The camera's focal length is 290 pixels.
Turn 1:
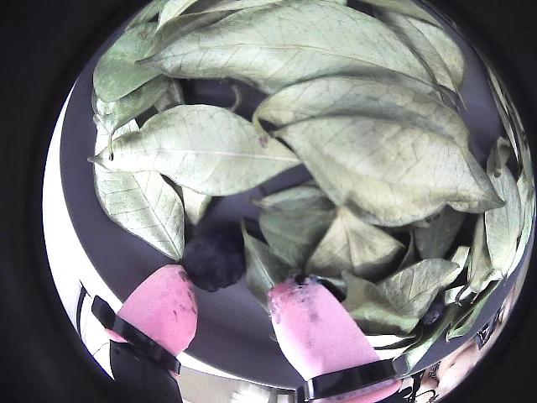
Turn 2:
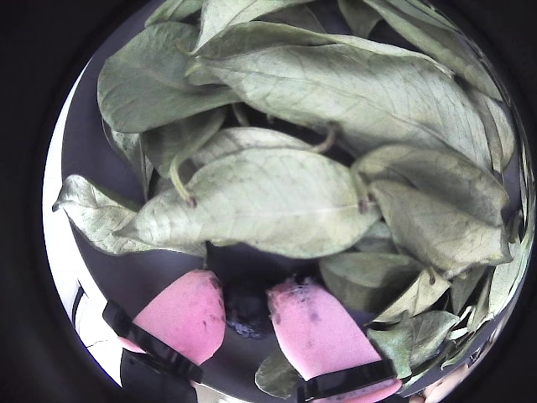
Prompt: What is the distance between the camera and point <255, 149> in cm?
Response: 8.7 centimetres

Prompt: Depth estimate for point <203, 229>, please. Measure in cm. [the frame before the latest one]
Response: 10.6 centimetres

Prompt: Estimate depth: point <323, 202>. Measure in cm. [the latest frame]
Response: 8.7 centimetres

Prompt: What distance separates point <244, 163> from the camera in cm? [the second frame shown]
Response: 8.7 centimetres

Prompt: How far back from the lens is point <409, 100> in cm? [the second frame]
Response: 8.3 centimetres

